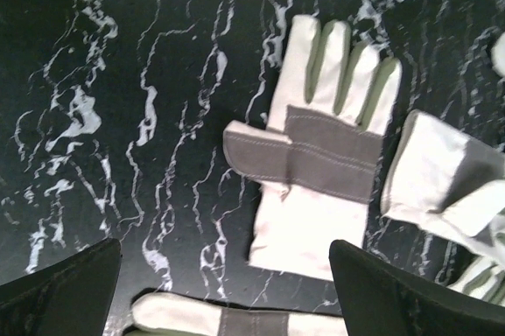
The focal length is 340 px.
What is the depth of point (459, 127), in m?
0.41
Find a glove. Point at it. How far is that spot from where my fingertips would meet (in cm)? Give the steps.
Where the fingertips would meet: pixel (224, 246), depth: about 14.9 cm
Glove: pixel (313, 158), depth: about 33.7 cm
Forward = object depth - fingertip depth = 33.7 - 14.9 = 18.8 cm
Right of the fingertips: about 8.7 cm
Down from the fingertips: about -6.3 cm
Distance = sqrt(forward^2 + right^2 + down^2) = sqrt(18.8^2 + 8.7^2 + (-6.3)^2) = 21.7 cm
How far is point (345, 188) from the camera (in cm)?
35.5
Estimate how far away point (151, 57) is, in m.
0.30
